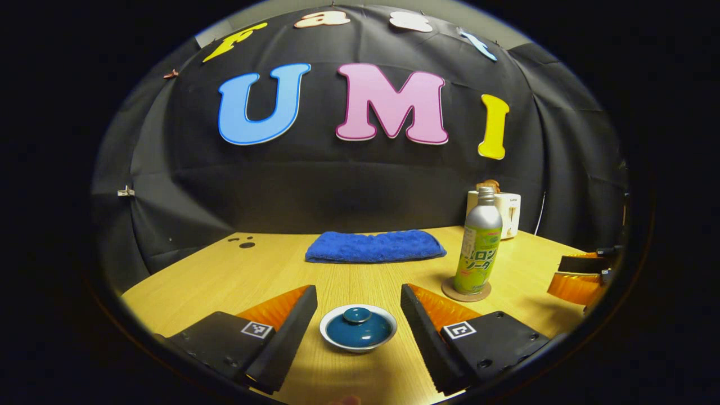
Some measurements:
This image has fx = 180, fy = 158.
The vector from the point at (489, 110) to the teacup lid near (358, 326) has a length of 87.7 centimeters.
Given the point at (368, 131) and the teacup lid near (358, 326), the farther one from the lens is the point at (368, 131).
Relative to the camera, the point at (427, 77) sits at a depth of 47.2 centimeters.
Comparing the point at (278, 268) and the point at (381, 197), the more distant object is the point at (381, 197).
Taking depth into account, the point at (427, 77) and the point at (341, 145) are 44.2 centimeters apart.
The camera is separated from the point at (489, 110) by 51.7 centimeters.
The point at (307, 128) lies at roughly 48.8 centimeters from the camera.
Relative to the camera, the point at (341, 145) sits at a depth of 52.4 centimeters.
